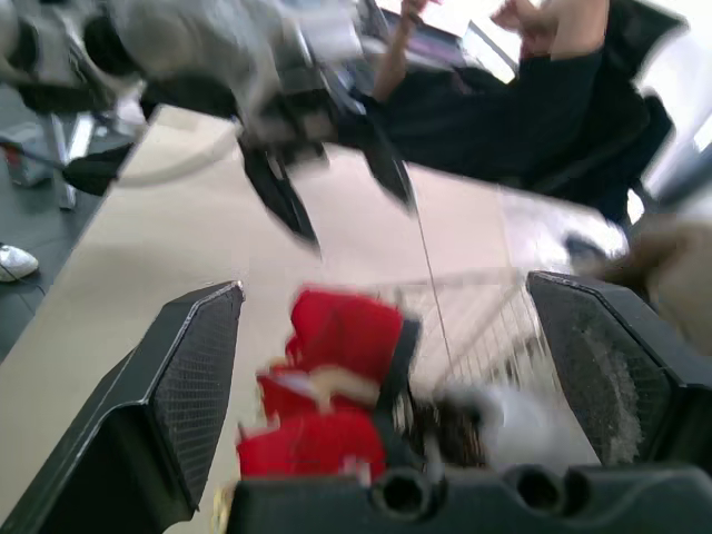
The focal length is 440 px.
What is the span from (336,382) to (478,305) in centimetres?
36.7

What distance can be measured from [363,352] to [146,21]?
0.275 meters

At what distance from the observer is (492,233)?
665 mm

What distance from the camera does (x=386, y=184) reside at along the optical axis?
29.4cm

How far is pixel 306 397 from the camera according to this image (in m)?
0.208

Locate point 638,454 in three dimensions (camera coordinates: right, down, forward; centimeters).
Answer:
(4.3, 2.9, 6.5)

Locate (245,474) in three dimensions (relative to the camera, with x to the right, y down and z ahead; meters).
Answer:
(-0.046, 0.087, 0.179)

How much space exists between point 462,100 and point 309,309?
859 mm

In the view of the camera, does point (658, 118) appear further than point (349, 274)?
Yes

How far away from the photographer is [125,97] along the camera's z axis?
375 mm

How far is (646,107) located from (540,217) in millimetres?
424

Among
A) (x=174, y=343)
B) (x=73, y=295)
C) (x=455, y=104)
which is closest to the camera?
(x=174, y=343)

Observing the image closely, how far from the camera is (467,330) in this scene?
0.504 meters

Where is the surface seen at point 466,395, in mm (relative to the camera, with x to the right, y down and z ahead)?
(51, 60, 197)

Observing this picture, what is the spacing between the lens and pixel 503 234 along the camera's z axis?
672 mm

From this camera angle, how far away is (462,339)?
0.492m

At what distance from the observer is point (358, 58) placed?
0.818 feet

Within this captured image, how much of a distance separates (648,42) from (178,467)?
3.780ft

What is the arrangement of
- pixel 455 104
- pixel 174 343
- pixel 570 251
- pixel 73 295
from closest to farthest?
pixel 174 343
pixel 73 295
pixel 570 251
pixel 455 104

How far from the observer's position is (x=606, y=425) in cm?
7.3

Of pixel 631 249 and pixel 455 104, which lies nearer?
pixel 631 249

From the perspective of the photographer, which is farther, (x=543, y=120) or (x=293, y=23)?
(x=543, y=120)

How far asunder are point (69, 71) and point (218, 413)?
37.4 cm
